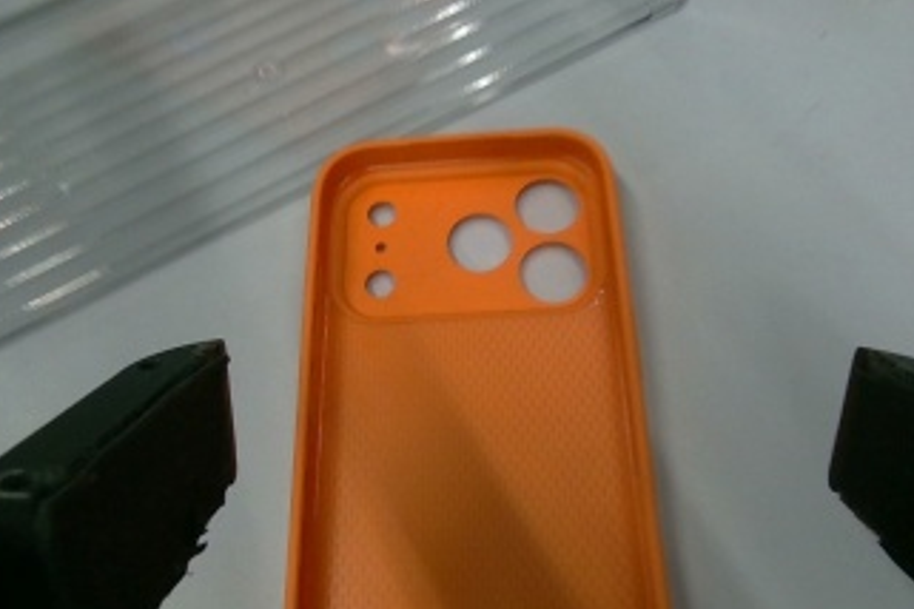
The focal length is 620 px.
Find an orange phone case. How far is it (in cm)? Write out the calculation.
Pixel: (479, 445)
Edge pixels: (300, 394), (642, 394)
Size in the image = 642 - 300 = 342 px
Real size: about 8.0 cm
Depth = focal length * real size / size in the image = 620 * 8.0 / 342 = 14.5 cm
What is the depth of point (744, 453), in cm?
13.9
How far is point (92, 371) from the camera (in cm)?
15.8
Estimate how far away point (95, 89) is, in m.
0.20
